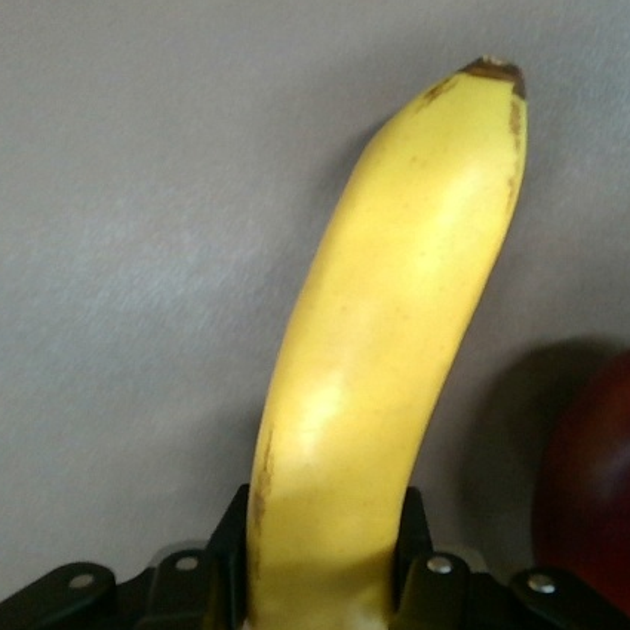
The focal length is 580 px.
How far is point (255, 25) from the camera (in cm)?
14.1
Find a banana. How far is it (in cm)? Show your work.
Position in the image: (420, 224)
Opposite edges: (285, 336), (442, 383)
Apparent size = √((442 - 285)² + (383 - 336)²) = 164 px
Real size ≈ 3.3 cm
Depth = focal length × real size / apparent size = 580 × 3.3 / 164 = 11.7 cm
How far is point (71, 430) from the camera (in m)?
0.166
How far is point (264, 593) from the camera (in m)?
0.120
